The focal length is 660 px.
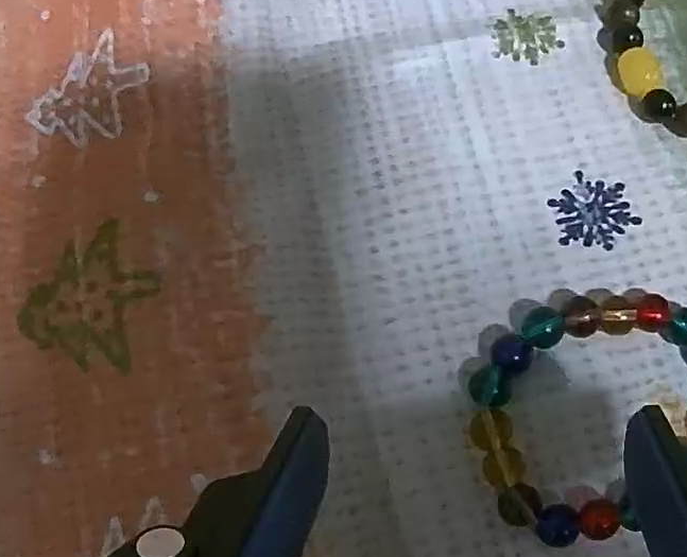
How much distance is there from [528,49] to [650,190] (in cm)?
5.4

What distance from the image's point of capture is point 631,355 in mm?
144

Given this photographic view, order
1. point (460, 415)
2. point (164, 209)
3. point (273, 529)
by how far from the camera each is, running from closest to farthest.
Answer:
point (273, 529) → point (460, 415) → point (164, 209)

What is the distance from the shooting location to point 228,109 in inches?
6.87

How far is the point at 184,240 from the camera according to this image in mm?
163

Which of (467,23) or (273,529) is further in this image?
(467,23)

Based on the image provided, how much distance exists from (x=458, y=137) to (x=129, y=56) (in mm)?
102

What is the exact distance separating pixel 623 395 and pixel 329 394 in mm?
69

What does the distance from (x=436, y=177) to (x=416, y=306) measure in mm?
34

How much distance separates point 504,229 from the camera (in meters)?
0.157

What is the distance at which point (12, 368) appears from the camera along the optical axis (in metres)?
0.157

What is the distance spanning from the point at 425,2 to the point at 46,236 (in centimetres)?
12.7

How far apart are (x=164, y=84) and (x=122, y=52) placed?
2.1cm

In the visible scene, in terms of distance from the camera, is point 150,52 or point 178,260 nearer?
point 178,260

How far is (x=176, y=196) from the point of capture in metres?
0.167

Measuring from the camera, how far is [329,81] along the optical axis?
6.86 inches

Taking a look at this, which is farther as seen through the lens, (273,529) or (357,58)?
(357,58)

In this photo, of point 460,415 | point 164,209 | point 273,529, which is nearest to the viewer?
point 273,529

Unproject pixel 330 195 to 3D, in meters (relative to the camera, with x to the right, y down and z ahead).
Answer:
(-0.003, -0.021, 0.164)

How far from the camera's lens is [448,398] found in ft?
0.477

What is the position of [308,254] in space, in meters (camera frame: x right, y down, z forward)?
(-0.009, -0.006, 0.160)

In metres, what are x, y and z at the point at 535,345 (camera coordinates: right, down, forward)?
(0.044, 0.016, 0.145)

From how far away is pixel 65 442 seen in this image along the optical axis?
14.9cm
